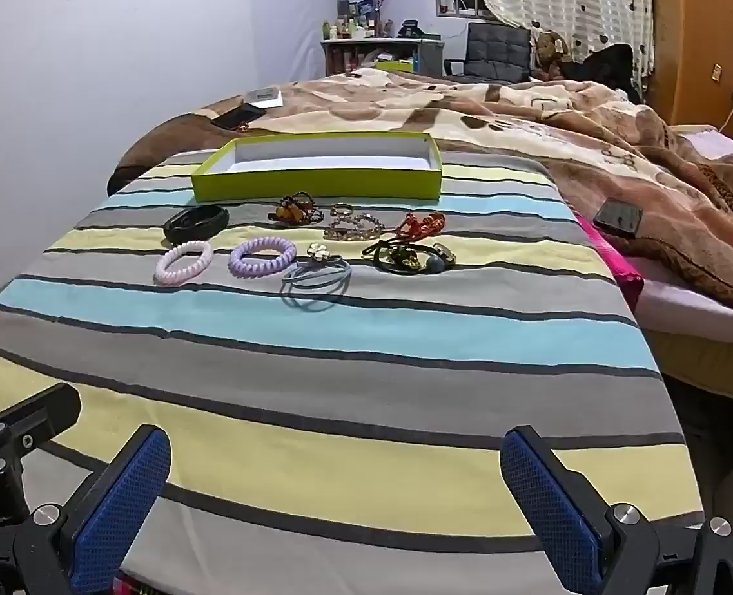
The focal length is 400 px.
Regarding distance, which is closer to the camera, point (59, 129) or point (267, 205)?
point (267, 205)

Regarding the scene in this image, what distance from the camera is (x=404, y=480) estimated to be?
0.162 meters

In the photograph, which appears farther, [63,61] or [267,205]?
[63,61]

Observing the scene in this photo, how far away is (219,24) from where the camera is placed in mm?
1602

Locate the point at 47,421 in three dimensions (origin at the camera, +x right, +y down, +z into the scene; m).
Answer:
(-0.116, 0.044, 0.105)

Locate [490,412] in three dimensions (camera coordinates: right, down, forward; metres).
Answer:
(0.065, 0.058, 0.192)

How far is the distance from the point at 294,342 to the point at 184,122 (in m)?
0.927

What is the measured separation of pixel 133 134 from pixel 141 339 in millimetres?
1677

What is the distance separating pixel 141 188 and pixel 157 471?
1.640 feet

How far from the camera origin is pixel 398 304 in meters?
0.264

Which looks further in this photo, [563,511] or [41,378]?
[41,378]

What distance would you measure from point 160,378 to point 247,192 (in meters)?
0.262

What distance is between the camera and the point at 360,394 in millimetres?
203

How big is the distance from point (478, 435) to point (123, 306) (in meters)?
0.262

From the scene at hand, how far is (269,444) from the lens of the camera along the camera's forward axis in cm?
17.6

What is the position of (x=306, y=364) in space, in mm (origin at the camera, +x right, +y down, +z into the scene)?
(-34, 38, 219)

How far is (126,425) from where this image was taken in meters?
0.178

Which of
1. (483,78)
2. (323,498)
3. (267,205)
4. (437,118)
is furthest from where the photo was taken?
(483,78)

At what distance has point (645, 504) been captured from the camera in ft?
0.462

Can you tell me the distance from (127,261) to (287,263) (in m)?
0.159

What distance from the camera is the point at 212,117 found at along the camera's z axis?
94.4 cm

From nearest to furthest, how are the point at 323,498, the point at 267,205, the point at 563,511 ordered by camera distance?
1. the point at 563,511
2. the point at 323,498
3. the point at 267,205

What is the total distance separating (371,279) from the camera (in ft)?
0.940
